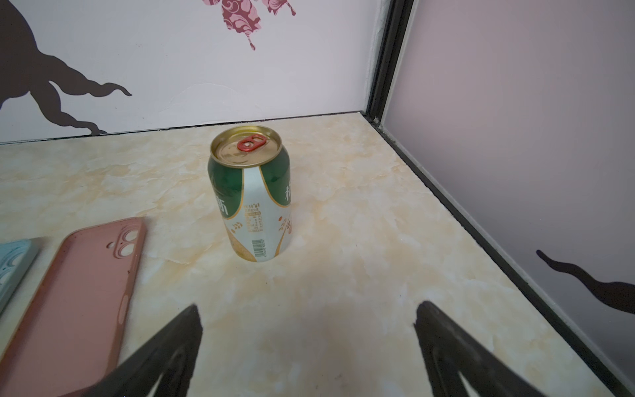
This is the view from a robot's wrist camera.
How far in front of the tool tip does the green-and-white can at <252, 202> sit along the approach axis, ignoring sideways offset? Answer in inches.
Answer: 3.3 inches.
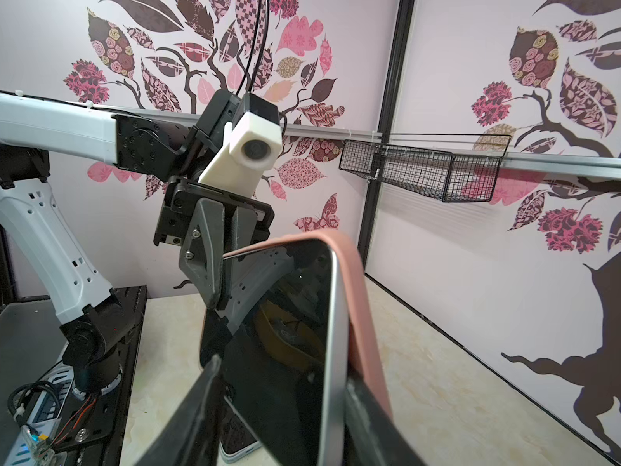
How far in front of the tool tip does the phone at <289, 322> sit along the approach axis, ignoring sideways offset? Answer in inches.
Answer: 0.3 inches.
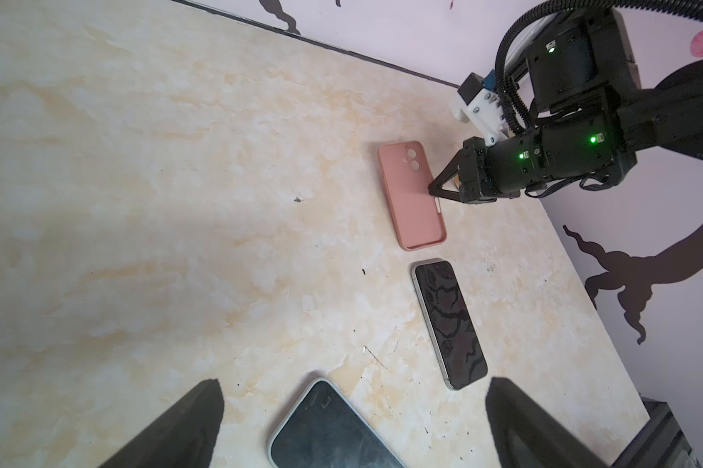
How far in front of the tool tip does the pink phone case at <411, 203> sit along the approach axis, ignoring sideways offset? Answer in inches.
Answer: 13.0 inches.
